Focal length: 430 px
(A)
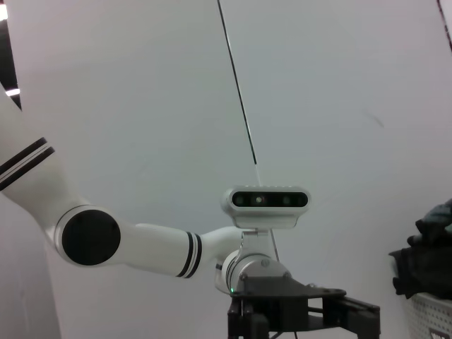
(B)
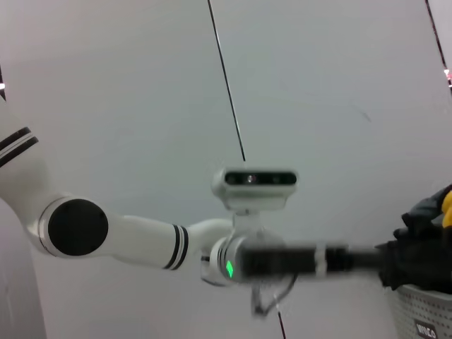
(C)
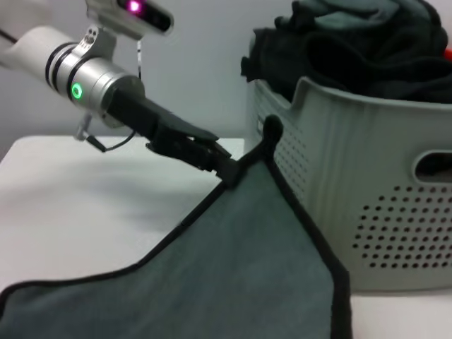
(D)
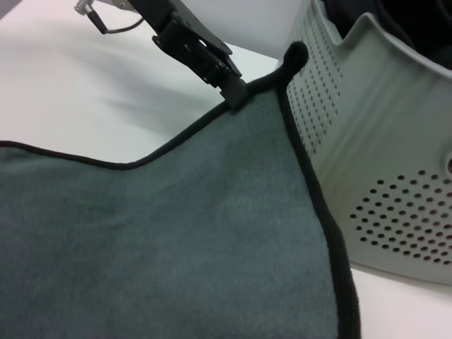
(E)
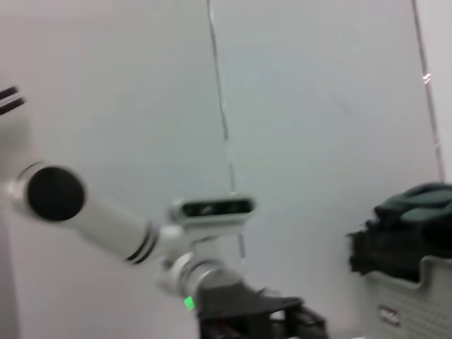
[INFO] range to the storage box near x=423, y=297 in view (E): 45.4 centimetres
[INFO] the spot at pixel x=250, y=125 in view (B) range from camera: 75.8 centimetres
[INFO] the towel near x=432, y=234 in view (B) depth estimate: 57.0 centimetres
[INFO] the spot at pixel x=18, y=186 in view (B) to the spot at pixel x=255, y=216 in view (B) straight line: 26.6 centimetres
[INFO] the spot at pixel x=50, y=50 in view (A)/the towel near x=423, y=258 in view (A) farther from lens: the spot at pixel x=50, y=50 in view (A)
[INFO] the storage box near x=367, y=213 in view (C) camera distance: 35.7 centimetres
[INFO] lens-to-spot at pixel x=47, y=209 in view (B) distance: 42.5 centimetres
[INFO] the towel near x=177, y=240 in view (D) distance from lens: 33.1 centimetres
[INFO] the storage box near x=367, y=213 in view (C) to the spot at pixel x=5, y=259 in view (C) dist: 33.0 centimetres
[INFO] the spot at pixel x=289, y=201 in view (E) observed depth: 76.6 centimetres
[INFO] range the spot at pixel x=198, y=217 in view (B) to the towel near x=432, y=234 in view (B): 36.0 centimetres
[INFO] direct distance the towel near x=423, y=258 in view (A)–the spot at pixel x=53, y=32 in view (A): 70.4 centimetres
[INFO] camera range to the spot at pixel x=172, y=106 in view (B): 75.5 centimetres
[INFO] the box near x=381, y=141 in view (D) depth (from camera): 30.1 centimetres
